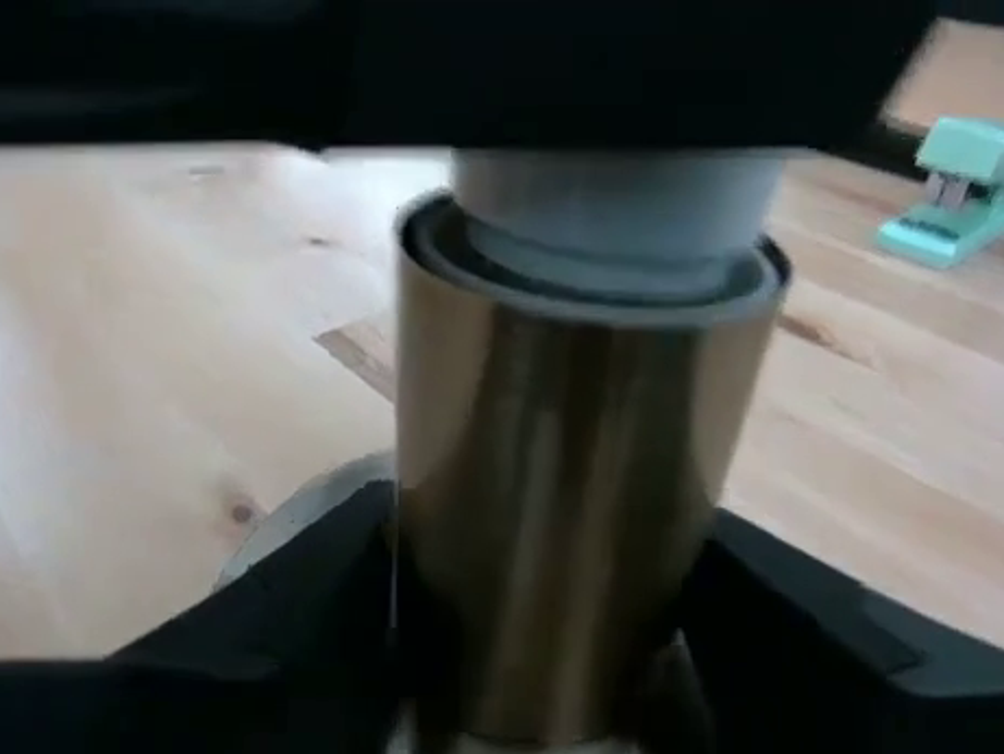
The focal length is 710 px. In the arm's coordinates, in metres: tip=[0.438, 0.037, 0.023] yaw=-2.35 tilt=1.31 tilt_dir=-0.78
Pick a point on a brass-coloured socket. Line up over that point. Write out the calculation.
Brass-coloured socket: at (558, 502)
Going straight down, the gripper lands at: (527, 655)
Error right in the image ≈ -0.002 m
Error up in the image ≈ -0.026 m, after correcting for the viewing angle (in raw pixels, the point is above the landing spot)
Image right, in the arm's axes = (cos(yaw), sin(yaw)) = (cos(-2.35), sin(-2.35)) = (-0.703, -0.711)
Image up, in the arm's axes = (-sin(yaw), cos(yaw)) = (0.711, -0.703)
Move = error right × image right + error up × image up = -0.002 × (-0.703, -0.711) + (-0.026) × (0.711, -0.703) = (-0.017, 0.020) m
Target = tip + move = (0.438, 0.037) + (-0.017, 0.020) = (0.421, 0.057) m
Length of the move = √((-0.017)² + 0.020²) = 0.026 m
Lined up before moving (within 0.02 m)? 0.026 ≥ 0.02, so no
